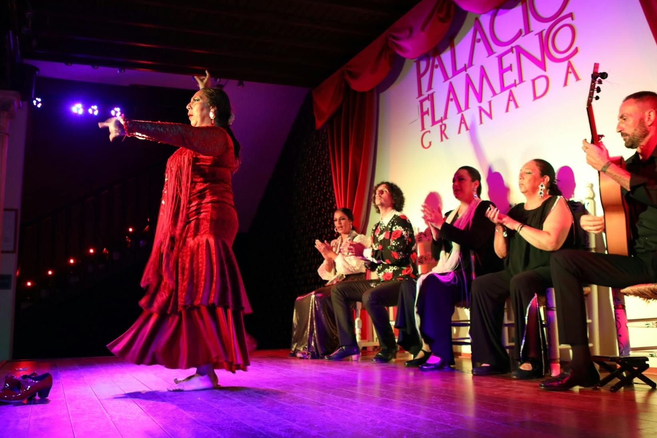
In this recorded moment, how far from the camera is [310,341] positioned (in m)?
4.78

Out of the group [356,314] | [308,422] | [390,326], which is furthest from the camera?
[356,314]

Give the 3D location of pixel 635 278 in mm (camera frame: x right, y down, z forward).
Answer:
(1353, 263, 2600)

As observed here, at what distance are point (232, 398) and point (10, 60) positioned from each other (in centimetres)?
439

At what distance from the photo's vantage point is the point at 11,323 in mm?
6101

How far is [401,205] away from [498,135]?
2.94 feet

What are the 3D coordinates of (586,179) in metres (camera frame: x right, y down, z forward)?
(1.59, -0.25, 3.60)

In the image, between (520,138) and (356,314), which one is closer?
(520,138)

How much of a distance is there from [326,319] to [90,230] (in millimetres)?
5472

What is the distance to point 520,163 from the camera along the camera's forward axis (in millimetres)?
4108

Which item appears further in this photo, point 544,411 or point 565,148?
point 565,148

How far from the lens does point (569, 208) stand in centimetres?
319

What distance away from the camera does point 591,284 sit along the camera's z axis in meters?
2.81

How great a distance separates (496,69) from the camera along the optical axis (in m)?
4.34

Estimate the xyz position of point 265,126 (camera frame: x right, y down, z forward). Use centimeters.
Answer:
(-87, -128, 792)

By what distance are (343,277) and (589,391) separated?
259cm

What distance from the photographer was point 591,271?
8.76 ft

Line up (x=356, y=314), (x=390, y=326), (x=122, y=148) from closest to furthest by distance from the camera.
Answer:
1. (x=390, y=326)
2. (x=356, y=314)
3. (x=122, y=148)

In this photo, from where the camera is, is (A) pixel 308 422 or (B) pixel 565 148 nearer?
(A) pixel 308 422

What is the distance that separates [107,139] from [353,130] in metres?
4.79

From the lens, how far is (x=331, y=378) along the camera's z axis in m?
3.11

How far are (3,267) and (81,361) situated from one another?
2.23m

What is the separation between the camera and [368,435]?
160 cm
